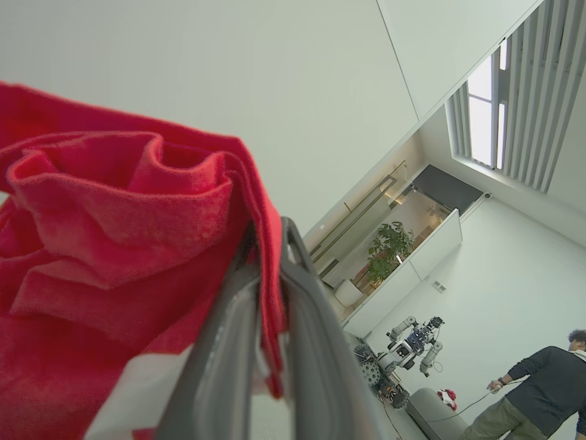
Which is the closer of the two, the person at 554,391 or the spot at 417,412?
It looks like the person at 554,391 is nearer.
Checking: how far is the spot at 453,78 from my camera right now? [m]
Close to 0.988 m.
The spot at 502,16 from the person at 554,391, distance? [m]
Around 2.519 m.
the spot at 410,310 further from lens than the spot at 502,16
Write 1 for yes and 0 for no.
1
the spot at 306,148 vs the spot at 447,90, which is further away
The spot at 447,90, I'd say.
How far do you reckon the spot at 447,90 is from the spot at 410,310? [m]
roughly 3.177 m
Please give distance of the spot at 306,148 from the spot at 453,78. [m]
It's about 0.568 m.
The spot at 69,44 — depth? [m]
About 0.421 m from the camera.
